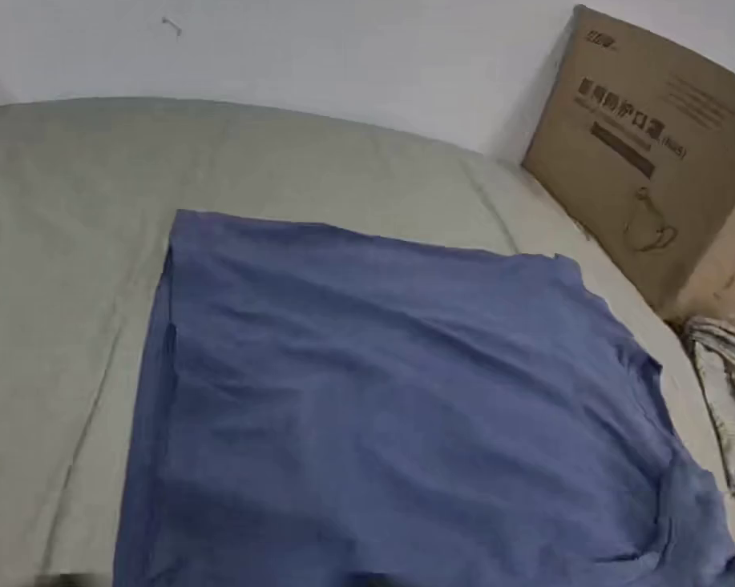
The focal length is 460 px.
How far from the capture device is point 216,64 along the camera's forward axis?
89.1cm

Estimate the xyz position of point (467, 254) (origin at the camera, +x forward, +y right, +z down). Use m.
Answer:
(0.639, 0.140, -0.057)

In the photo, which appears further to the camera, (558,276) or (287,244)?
(558,276)

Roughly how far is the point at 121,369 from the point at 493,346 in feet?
1.220

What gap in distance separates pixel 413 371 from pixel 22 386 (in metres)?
0.330

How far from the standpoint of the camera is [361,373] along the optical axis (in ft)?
1.274

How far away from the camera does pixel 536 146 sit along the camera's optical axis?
48.05 inches

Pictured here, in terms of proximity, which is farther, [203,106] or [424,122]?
[424,122]

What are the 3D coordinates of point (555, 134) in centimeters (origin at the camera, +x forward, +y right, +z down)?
(115.3, 51.6, -42.9)

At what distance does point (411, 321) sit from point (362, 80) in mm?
760

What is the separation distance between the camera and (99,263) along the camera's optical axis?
0.392m

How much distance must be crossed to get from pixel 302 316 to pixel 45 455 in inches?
10.02

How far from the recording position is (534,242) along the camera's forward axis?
0.794 m

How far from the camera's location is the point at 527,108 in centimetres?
117.9

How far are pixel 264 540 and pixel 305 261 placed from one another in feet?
1.027

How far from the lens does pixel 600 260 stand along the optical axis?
35.15 inches

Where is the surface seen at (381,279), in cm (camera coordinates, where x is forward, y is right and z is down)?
(51.8, 1.6, -1.6)

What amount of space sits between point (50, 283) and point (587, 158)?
44.61 inches

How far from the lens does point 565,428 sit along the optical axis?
1.426ft

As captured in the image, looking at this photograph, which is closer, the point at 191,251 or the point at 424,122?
the point at 191,251

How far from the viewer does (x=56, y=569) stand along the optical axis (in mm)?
176

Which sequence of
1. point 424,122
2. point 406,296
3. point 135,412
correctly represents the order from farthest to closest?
point 424,122, point 406,296, point 135,412

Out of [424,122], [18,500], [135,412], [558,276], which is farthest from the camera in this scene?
[424,122]
